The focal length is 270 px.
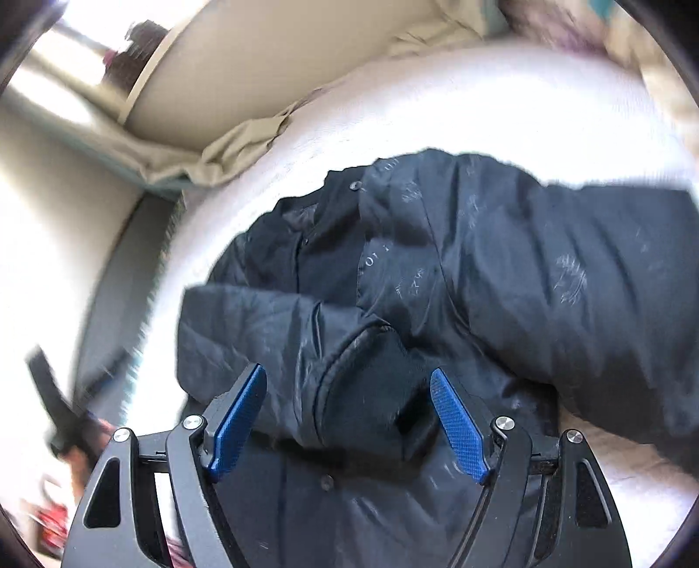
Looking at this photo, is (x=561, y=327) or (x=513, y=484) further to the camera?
(x=561, y=327)

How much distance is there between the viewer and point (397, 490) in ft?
0.487

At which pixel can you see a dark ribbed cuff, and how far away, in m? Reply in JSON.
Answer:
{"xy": [376, 389], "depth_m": 0.158}

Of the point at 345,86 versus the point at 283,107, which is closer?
the point at 345,86

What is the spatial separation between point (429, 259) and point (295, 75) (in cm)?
78.3

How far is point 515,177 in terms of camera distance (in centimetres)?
17.3

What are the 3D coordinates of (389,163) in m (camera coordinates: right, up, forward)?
(0.049, 0.151, 0.271)

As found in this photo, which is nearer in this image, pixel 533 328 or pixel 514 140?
pixel 533 328

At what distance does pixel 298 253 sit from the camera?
342 mm

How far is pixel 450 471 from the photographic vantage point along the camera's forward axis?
5.32 inches

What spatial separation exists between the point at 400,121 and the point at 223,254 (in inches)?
14.43

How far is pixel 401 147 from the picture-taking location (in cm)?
31.7

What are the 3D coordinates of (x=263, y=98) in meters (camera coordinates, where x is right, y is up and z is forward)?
(-0.260, 0.643, 0.662)

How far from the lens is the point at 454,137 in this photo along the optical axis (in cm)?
26.3

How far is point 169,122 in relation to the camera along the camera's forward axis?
2.211 ft

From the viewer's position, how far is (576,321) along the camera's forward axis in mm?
98

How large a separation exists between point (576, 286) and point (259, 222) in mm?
406

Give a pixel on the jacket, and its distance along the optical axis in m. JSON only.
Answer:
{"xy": [481, 262], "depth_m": 0.154}

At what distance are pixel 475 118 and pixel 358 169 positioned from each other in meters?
0.170
